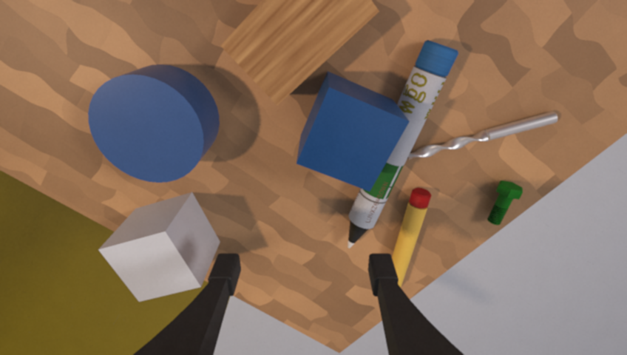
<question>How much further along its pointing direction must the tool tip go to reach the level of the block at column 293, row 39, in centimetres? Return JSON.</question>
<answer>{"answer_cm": 3.2}</answer>
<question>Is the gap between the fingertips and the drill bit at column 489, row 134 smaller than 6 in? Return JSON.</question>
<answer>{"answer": true}</answer>
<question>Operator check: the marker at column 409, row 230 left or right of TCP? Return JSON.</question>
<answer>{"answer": "right"}</answer>
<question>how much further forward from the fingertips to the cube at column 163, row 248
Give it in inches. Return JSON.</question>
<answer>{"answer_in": 0.7}</answer>
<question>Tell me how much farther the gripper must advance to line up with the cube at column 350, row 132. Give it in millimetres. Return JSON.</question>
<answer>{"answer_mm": 17}</answer>
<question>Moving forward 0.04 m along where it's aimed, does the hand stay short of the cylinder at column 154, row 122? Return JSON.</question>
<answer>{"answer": false}</answer>
